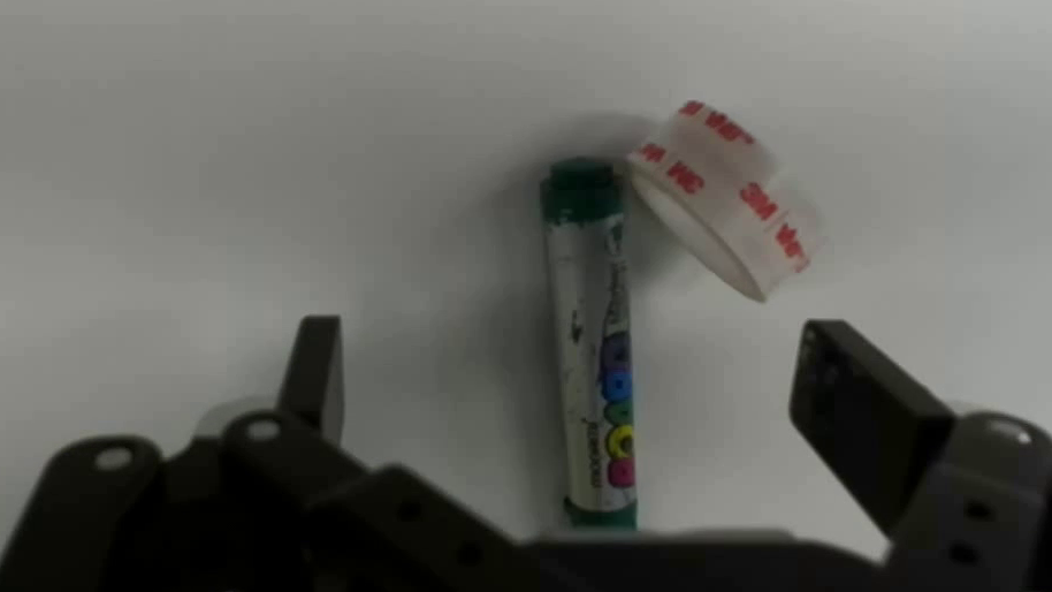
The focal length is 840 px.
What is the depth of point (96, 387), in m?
0.20
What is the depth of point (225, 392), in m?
0.21
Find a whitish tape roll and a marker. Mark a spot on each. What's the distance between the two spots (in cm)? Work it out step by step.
Whitish tape roll: at (740, 214), depth ≈ 16.7 cm
Marker: at (581, 212), depth ≈ 18.7 cm
Offset across the image ≈ 2.8 cm
Depth offset = 18.7 - 16.7 = 2.0 cm
Straight-line distance = sqrt(offset across the image^2 + depth offset^2) = sqrt(2.8^2 + 2.0^2) = 3.4 cm
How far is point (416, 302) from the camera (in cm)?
20.8
